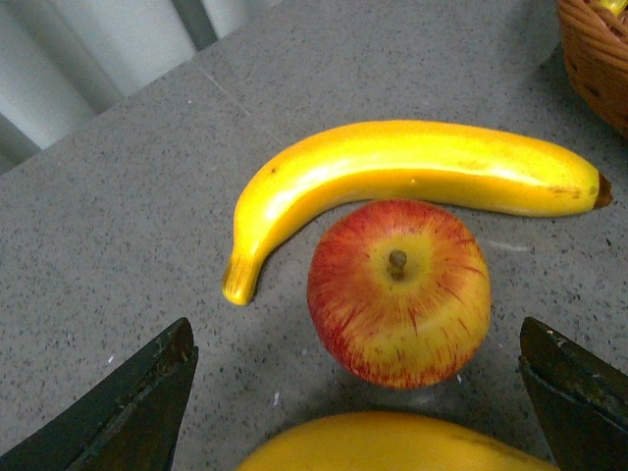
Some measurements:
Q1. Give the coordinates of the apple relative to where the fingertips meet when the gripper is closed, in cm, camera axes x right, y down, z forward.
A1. [2.1, -0.6, 3.2]

